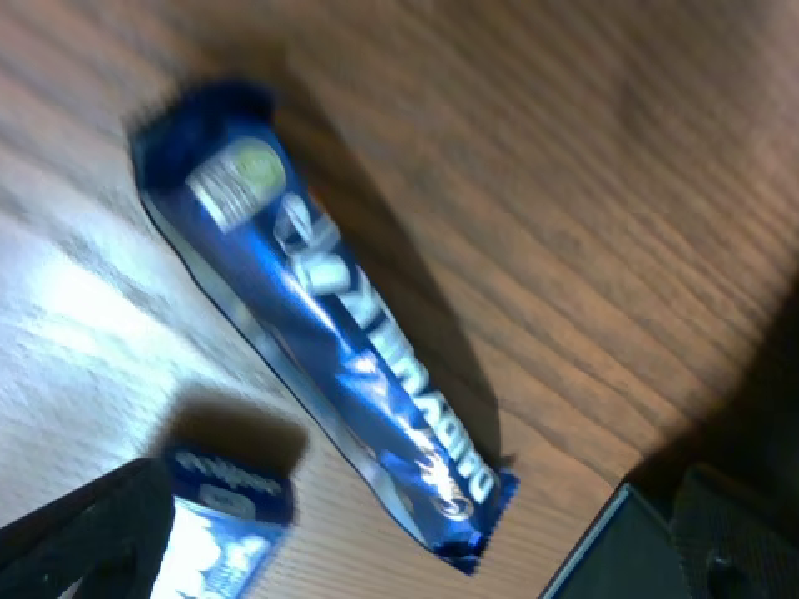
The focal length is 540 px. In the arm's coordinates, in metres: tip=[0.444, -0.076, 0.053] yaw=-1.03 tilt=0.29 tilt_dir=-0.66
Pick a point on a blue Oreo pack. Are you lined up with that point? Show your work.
Blue Oreo pack: pixel (242, 223)
Spot straight below the gripper: (373, 392)
Gap right in the image ≈ -0.026 m
Gap up in the image ≈ 0.042 m
Image right, in the arm's axes = (cos(yaw), sin(yaw)) = (cos(-1.03), sin(-1.03)) = (0.515, -0.857)
Image up, in the arm's axes = (-sin(yaw), cos(yaw)) = (0.857, 0.515)
Move = gap right × image right + gap up × image up = -0.026 × (0.515, -0.857) + 0.042 × (0.857, 0.515) = (0.023, 0.044) m
New position = tip + move = (0.444, -0.076) + (0.023, 0.044) = (0.467, -0.032) m
Distance to move = √(0.023² + 0.044²) = 0.050 m
Lined up (within 0.02 m)? 0.050 ≥ 0.02, so no
